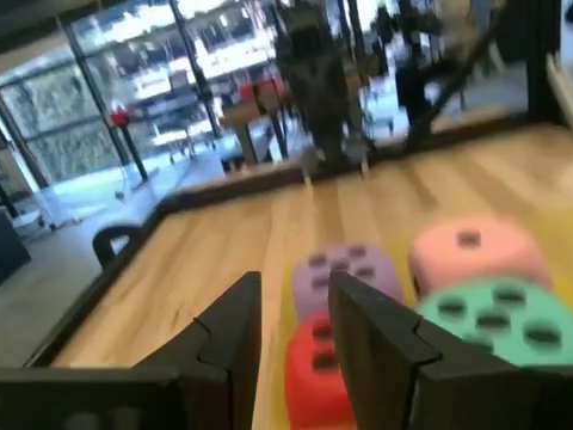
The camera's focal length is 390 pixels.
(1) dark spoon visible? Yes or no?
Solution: No
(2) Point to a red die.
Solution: <310, 366>
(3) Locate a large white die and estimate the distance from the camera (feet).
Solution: Not in the image
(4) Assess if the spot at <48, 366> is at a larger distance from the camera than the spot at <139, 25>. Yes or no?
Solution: No
